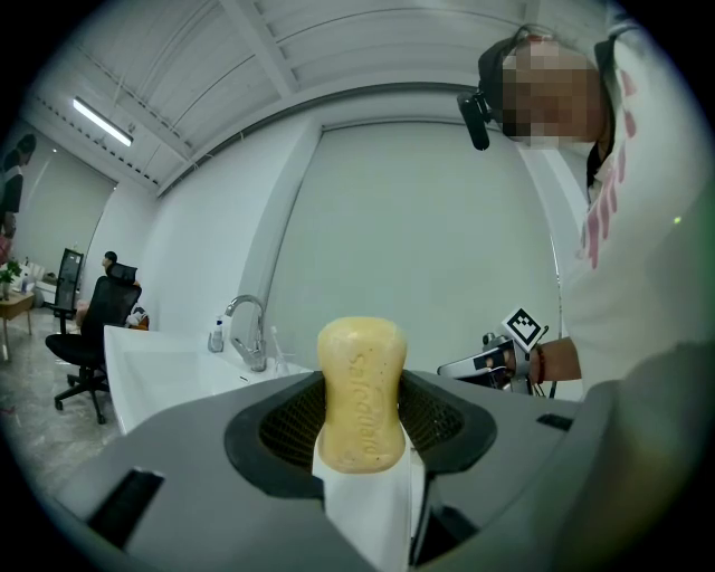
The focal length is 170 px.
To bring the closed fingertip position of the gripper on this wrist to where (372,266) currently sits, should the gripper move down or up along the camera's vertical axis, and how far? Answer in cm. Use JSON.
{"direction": "up", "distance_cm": 14.8}

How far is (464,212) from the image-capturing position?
2.392ft

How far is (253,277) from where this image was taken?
78.1 centimetres

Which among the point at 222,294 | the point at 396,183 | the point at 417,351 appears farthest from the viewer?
the point at 396,183

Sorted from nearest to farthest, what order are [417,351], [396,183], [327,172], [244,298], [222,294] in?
1. [244,298]
2. [417,351]
3. [222,294]
4. [396,183]
5. [327,172]

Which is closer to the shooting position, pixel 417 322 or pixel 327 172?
pixel 417 322

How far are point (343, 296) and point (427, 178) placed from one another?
80.3cm

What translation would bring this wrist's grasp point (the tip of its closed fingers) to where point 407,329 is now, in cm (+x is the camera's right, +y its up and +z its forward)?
(19.4, -12.4, 57.2)

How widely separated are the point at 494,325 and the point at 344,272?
0.719 m

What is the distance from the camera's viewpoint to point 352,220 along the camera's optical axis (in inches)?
33.74

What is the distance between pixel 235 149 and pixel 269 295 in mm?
1741

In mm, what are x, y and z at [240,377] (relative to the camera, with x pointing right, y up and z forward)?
(-400, -306, 461)

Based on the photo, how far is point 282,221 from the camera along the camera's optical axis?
0.931 meters

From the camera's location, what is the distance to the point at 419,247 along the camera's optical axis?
74.4 centimetres

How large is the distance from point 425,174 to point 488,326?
860 millimetres

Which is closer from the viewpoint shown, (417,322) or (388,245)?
(417,322)

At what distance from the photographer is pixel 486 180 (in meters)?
0.736

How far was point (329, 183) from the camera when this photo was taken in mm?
964

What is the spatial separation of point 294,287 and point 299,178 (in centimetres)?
78.4

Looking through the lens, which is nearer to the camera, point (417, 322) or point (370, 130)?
point (417, 322)

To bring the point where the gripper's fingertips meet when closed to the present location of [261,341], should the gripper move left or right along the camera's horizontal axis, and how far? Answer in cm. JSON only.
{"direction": "left", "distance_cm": 35.2}

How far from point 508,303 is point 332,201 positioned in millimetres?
1050

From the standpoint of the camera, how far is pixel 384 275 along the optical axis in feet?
2.471

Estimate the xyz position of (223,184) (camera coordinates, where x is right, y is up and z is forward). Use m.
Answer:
(-1.108, 0.839, 1.038)

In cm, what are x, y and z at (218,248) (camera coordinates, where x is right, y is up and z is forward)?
(-84.4, 23.0, 82.8)

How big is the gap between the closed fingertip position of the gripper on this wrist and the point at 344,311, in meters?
0.655

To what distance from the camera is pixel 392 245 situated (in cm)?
77.5
